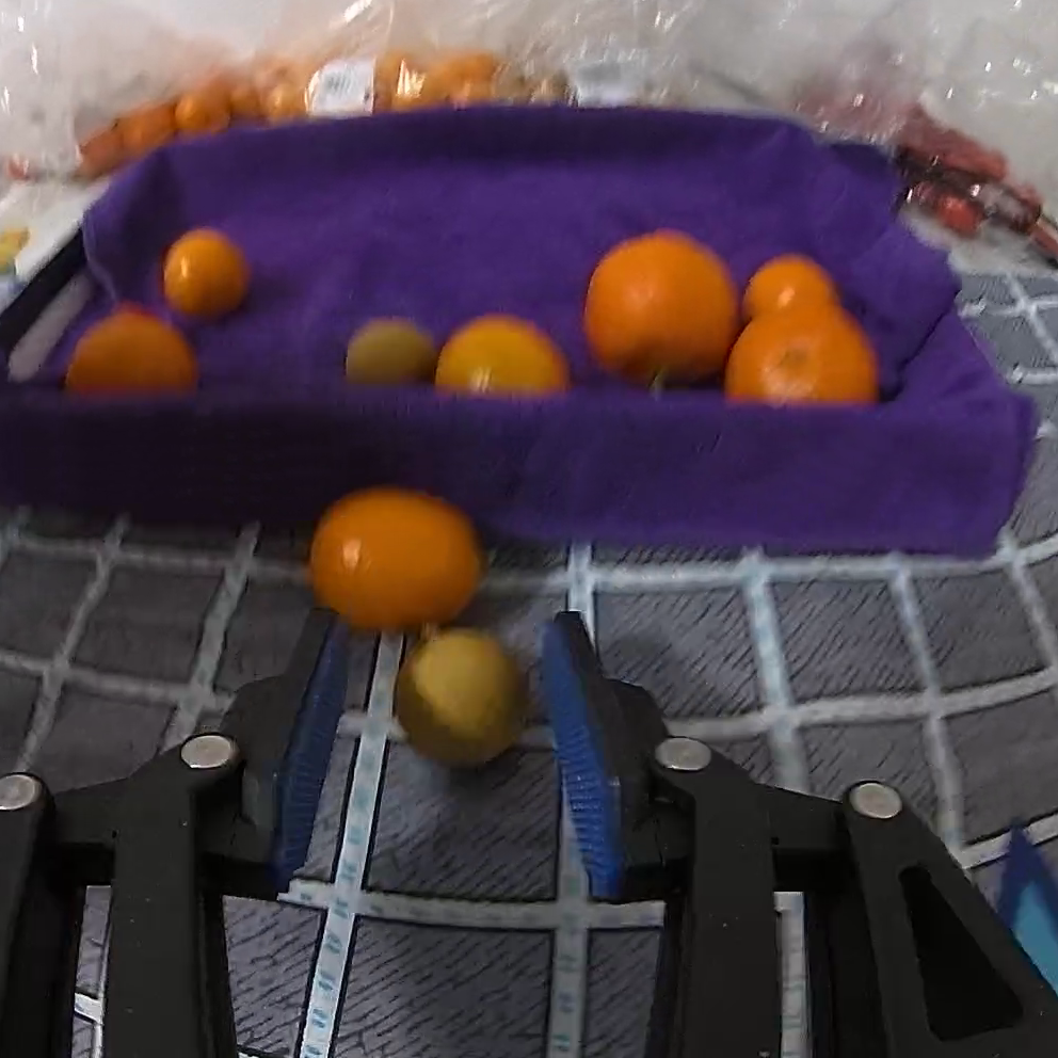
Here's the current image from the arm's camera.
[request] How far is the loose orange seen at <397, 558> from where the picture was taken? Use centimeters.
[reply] Roughly 13 cm.
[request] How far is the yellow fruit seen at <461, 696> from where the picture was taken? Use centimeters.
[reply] Roughly 11 cm.
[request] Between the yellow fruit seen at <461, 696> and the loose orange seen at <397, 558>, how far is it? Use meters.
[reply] Just about 0.03 m.
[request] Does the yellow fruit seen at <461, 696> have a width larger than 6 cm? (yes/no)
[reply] No.
